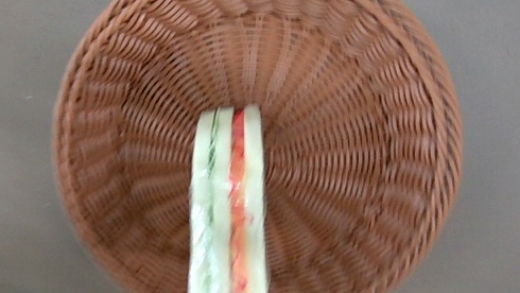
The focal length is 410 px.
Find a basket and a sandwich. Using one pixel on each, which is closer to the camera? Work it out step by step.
Basket: pixel (357, 128), depth ≈ 32.1 cm
Sandwich: pixel (226, 222), depth ≈ 27.0 cm
Comparison: 27.0 < 32.1
Closer to the camera: sandwich
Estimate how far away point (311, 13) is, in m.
0.283
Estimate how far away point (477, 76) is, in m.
0.308
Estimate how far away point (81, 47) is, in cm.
27.5
